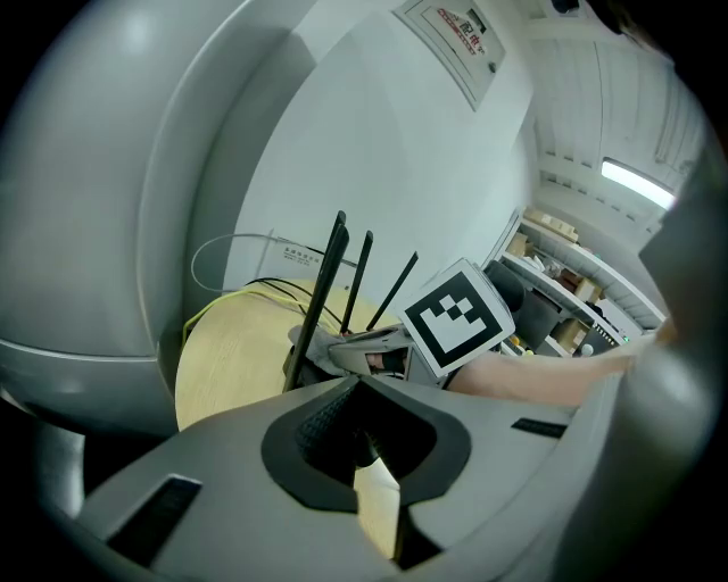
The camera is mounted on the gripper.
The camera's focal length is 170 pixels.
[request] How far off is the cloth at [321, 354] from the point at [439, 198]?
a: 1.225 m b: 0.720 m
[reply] b: 0.720 m
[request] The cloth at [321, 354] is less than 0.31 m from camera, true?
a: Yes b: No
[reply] a: Yes
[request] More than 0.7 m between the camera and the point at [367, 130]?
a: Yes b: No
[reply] b: No
